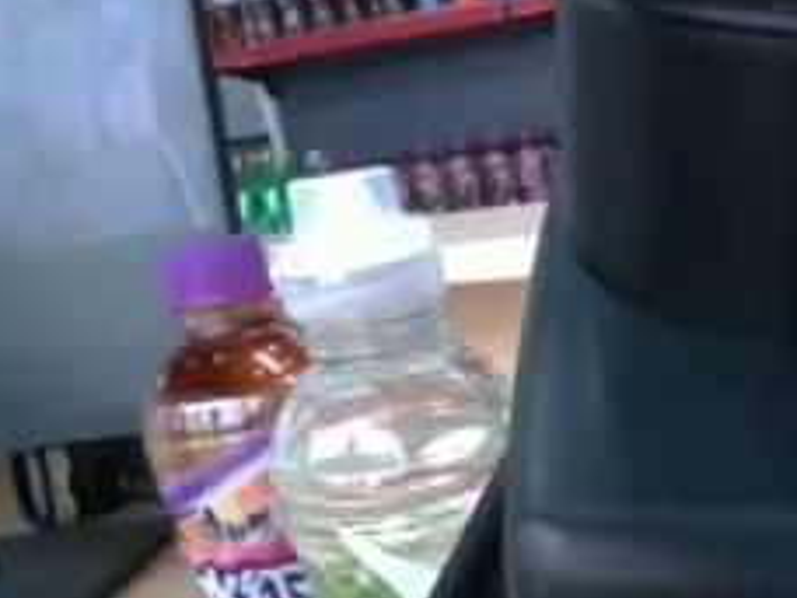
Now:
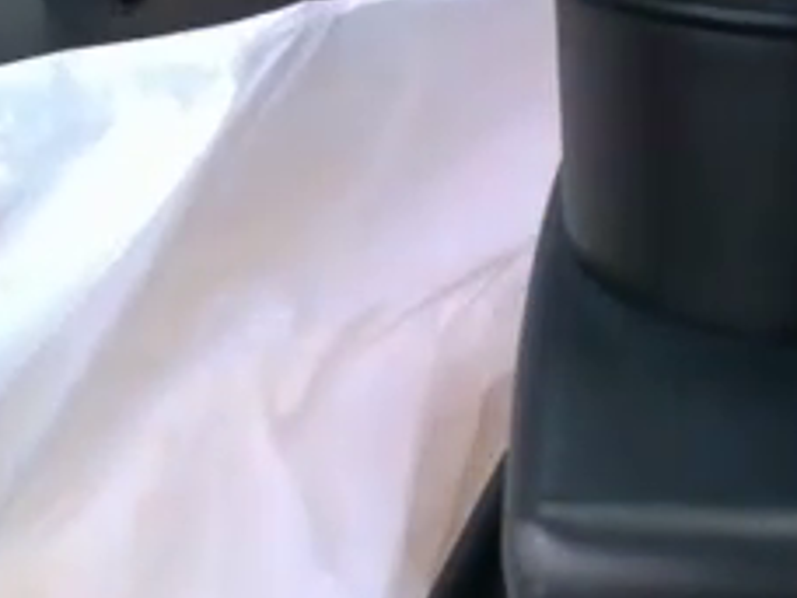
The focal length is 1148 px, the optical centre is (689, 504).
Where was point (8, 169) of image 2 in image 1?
out of view
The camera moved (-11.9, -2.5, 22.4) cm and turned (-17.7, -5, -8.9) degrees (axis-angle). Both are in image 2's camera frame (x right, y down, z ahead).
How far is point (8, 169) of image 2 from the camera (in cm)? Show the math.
Same point in image 1: out of view, so can't triangulate
Depth by eye ≈ 12.7 cm
